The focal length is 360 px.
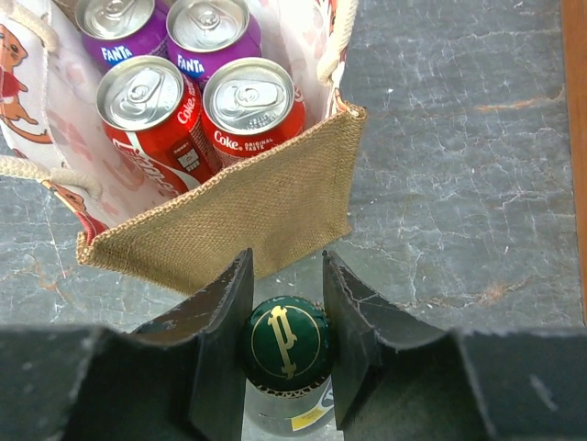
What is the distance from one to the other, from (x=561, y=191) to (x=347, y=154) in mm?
229

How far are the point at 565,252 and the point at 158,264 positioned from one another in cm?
30.3

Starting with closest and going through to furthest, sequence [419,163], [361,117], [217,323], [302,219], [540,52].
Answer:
[217,323] < [361,117] < [302,219] < [419,163] < [540,52]

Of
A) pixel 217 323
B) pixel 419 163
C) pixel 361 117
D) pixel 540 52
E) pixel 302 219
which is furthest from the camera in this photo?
pixel 540 52

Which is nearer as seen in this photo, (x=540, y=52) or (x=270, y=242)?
(x=270, y=242)

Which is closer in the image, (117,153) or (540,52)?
(117,153)

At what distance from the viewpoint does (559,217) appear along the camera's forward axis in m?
0.29

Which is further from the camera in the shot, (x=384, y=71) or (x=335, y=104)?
(x=384, y=71)

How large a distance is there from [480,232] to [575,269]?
0.07 metres

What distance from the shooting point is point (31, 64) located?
0.20 meters

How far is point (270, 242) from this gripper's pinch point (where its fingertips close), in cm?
8.7

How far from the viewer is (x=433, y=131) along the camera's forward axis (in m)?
0.32

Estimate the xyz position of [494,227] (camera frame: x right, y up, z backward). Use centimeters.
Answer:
(16.6, -0.5, -29.3)

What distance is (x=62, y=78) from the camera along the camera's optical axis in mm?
226

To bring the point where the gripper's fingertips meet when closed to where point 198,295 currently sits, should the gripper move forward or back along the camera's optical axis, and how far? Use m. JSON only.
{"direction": "back", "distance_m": 0.052}

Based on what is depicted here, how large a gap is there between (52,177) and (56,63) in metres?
0.11

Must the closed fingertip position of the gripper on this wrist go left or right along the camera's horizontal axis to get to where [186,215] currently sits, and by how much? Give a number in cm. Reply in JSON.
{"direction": "left", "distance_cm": 4.6}

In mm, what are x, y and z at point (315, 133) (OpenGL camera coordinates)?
(10, 39, -158)

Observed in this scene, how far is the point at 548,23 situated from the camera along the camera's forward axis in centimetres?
35.4

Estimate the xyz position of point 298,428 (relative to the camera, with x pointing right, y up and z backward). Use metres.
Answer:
(0.002, -0.085, -0.145)

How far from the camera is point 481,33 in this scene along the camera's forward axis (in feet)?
1.17

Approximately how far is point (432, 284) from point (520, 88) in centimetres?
20.9

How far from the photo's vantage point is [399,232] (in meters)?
0.30

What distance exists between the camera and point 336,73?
18.0 centimetres

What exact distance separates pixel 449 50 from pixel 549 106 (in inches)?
4.17

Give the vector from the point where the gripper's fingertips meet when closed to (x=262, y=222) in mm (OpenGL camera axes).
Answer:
(-16, 16, -56)

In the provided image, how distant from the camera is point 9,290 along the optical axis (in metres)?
0.30
